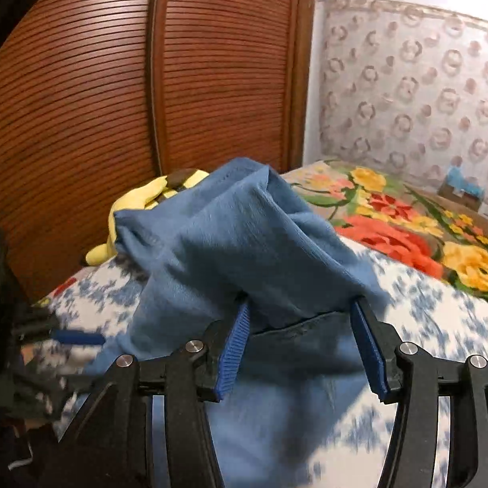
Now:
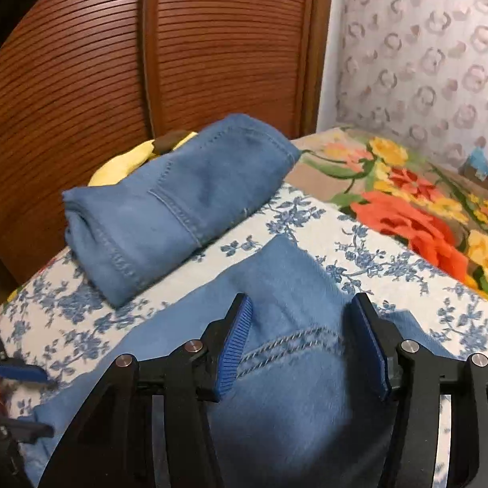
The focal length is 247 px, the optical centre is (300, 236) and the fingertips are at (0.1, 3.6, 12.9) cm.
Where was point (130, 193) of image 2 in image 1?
[169, 215]
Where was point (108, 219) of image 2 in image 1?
[159, 231]
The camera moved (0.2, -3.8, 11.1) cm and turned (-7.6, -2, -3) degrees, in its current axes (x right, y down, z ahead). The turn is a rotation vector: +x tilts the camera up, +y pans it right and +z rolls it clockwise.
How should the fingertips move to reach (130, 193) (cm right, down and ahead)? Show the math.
Match in image 1: (169, 215)
Lens distortion: too large to triangulate
Estimated depth ≈ 21.2 cm
Right of the camera ≈ -17.9 cm
Down from the camera ≈ -4.5 cm
From the fingertips = (right, down, depth) - fingertips = (-17.9, -4.5, 21.2) - (0.1, 3.6, 12.9) = (-18.0, -8.1, 8.3) cm
Between the fingers? no
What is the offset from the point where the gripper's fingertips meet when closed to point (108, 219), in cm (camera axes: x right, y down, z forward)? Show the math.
Match in image 1: (159, 231)
Lens distortion: too large to triangulate
Estimated depth ≈ 17.4 cm
Right of the camera ≈ -17.5 cm
Down from the camera ≈ -1.5 cm
From the fingertips = (right, down, depth) - fingertips = (-17.5, -1.5, 17.4) - (0.1, 3.6, 12.9) = (-17.6, -5.1, 4.5) cm
Between the fingers? no
